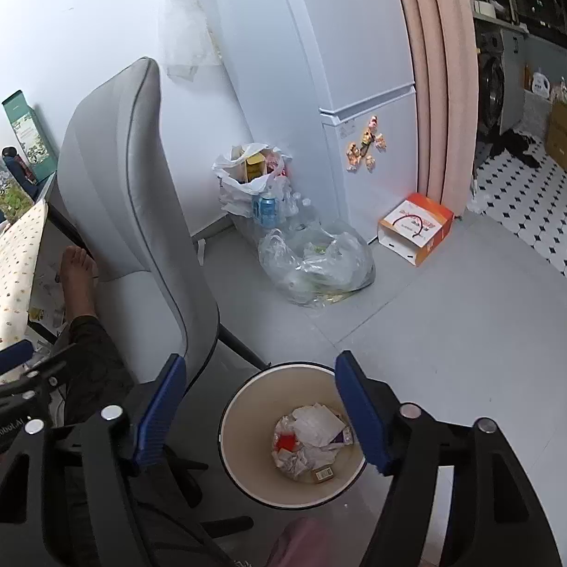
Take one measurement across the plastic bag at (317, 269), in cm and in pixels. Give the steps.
Actual size: about 27.5 cm
Edges: (311, 224), (322, 304)
Size in the image = sqrt((322 - 311)^2 + (304 - 224)^2) = 81 px
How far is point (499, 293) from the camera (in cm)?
76.3
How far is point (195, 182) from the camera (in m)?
1.171
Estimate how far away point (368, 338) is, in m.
0.854
